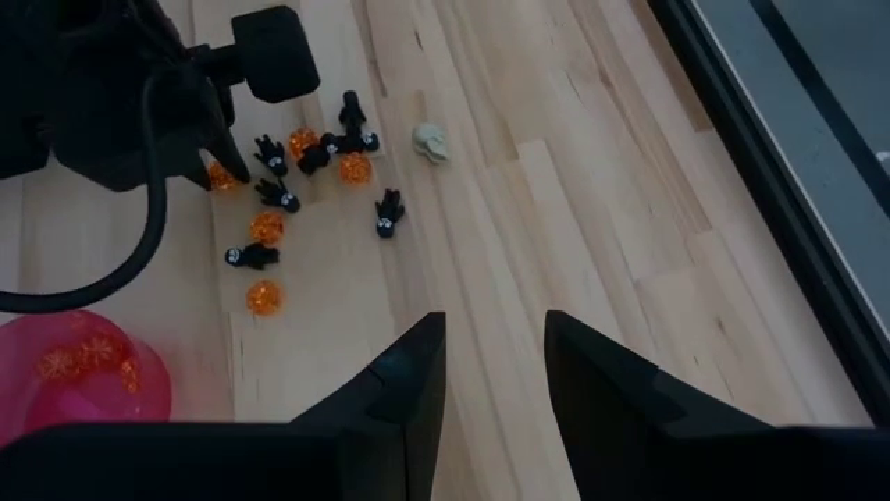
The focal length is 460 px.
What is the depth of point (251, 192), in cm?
34.1
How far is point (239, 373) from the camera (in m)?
0.297
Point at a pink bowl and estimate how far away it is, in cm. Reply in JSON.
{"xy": [85, 375], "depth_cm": 29.4}
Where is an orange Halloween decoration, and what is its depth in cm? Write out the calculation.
Location: (264, 294)
Opposite edges: (263, 280), (263, 315)
Size in pixels = 315 - 280 = 35 px
Actual size: about 2.4 cm
Depth = focal length * actual size / size in pixels = 460 * 2.4 / 35 = 31.5 cm
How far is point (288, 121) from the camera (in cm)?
36.1
